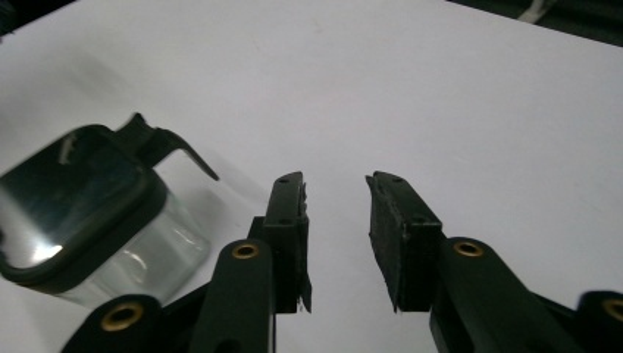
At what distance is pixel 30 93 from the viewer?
35.4 cm

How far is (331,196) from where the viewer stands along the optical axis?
24.1 centimetres

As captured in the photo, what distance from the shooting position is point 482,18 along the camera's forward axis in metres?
0.35

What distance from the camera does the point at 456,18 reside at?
1.164ft

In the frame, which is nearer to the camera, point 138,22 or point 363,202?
point 363,202

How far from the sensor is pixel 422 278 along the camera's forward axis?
75 mm

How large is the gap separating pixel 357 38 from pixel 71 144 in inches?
11.27

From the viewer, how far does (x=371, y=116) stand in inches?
11.11

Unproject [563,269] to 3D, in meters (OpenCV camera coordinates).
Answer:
(0.157, 0.058, 0.197)

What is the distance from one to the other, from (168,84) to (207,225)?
0.604 feet

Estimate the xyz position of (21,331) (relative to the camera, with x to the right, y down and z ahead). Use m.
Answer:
(-0.189, 0.101, 0.208)

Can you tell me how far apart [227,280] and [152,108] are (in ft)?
1.01

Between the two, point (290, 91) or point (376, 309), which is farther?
point (290, 91)

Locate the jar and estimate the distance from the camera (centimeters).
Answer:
(88,216), 14.6 centimeters

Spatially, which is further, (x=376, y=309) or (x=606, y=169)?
(x=606, y=169)

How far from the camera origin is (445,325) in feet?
0.22

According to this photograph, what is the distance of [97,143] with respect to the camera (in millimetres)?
170

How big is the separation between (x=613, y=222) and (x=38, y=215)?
0.33 m
